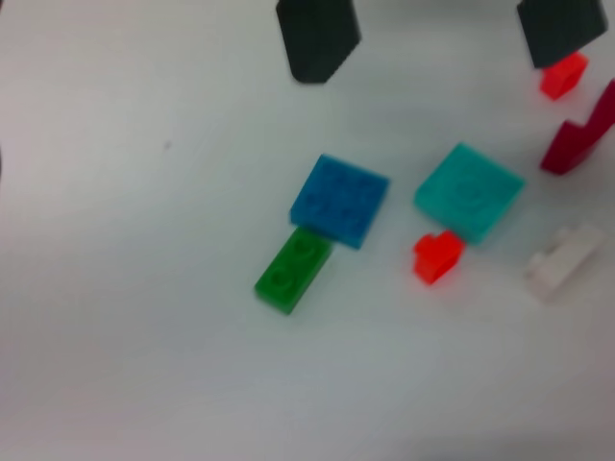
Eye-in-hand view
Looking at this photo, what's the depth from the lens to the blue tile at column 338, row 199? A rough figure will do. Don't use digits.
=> Twenty-four centimetres.
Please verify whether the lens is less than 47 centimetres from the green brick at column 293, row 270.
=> Yes.
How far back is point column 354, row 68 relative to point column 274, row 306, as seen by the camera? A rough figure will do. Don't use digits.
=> Six centimetres.
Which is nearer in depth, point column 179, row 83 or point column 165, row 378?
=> Point column 165, row 378.
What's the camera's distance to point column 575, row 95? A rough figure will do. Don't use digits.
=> Twenty-seven centimetres.
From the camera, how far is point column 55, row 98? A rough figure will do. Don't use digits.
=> Twenty-eight centimetres.
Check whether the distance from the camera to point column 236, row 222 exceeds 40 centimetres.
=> No.
